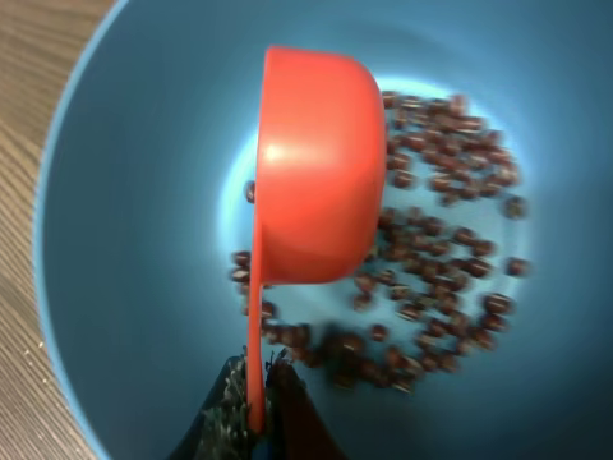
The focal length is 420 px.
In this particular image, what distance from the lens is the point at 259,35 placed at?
15.0 centimetres

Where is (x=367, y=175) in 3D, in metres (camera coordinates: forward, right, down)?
(0.091, 0.013, -0.012)

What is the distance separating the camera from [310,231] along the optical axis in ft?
0.301

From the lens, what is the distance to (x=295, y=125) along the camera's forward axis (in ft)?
0.286

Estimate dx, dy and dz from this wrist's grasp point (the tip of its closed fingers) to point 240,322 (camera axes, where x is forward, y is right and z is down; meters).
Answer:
(0.059, -0.016, 0.000)

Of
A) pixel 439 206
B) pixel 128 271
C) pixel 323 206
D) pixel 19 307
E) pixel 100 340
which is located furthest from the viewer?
pixel 19 307

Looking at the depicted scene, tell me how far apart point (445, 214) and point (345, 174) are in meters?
0.078

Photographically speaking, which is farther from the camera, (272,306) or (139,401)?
(272,306)

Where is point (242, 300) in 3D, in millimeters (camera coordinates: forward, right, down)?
(160, -25, 28)

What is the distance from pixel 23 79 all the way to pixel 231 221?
0.191 m

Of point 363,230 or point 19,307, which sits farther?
point 19,307

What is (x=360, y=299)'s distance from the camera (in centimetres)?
15.9

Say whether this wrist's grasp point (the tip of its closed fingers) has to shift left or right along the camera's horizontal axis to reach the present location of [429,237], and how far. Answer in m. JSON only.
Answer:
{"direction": "right", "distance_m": 0.053}

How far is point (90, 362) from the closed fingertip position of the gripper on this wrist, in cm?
5.0

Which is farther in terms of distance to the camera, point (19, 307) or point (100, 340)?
point (19, 307)

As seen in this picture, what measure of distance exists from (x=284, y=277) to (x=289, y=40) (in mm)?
97

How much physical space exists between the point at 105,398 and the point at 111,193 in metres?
0.067

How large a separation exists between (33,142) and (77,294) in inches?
6.80

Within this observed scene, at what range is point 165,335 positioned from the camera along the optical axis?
0.132 m

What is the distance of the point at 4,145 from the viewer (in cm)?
24.1

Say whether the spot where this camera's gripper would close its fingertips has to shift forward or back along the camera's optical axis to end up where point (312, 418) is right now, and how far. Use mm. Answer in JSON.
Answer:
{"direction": "back", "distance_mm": 28}

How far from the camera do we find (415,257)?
0.155 metres

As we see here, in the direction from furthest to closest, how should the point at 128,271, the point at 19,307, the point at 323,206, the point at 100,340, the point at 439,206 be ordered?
the point at 19,307, the point at 439,206, the point at 128,271, the point at 100,340, the point at 323,206

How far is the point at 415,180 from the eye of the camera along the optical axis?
0.154 m

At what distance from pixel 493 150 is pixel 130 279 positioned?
0.435ft

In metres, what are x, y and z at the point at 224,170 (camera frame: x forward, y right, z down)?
(0.166, -0.034, -0.024)

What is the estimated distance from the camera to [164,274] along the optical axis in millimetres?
146
